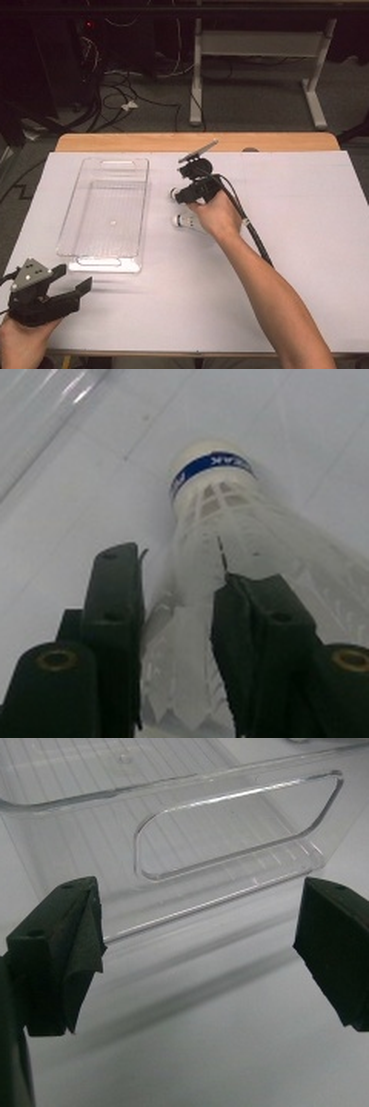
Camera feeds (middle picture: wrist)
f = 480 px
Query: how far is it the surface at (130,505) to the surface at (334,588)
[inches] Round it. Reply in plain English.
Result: From the surface at (130,505) to the surface at (334,588) it is 3 inches.
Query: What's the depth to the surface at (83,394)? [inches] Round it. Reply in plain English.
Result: In this image, the depth of the surface at (83,394) is roughly 7 inches.
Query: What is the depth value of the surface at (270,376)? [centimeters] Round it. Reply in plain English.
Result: Along the camera's viewing axis, the surface at (270,376) is 18 centimeters out.
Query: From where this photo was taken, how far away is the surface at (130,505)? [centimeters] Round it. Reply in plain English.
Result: From the viewpoint of this photo, the surface at (130,505) is 16 centimeters away.
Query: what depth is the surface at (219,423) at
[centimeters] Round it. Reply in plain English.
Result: The surface at (219,423) is at a depth of 17 centimeters.
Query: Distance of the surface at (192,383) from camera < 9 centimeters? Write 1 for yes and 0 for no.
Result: 0
